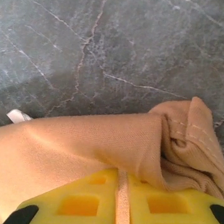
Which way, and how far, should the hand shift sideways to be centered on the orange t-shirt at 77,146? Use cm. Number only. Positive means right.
-1.8

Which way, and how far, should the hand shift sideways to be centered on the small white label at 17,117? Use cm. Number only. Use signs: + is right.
-5.4

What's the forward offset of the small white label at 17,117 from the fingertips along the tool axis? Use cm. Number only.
3.6

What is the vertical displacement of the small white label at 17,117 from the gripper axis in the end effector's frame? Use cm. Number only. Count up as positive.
0.4

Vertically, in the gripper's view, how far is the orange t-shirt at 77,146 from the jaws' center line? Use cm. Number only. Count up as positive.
1.2

